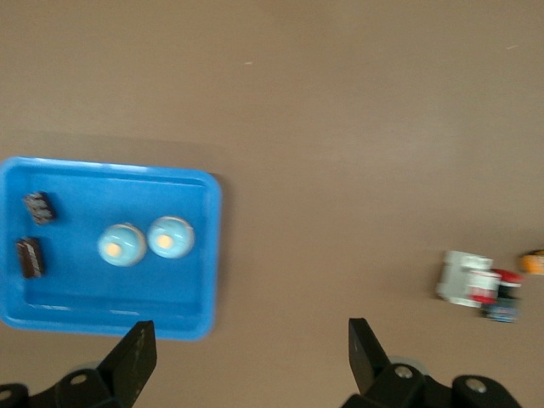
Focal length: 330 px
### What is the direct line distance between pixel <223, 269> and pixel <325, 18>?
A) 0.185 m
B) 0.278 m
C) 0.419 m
C

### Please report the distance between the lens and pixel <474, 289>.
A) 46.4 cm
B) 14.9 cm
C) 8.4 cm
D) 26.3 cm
A

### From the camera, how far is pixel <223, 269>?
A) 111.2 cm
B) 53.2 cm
B

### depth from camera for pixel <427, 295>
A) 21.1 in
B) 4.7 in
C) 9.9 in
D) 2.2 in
A

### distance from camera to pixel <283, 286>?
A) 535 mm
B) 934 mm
A

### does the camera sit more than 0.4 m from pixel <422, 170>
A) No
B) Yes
B

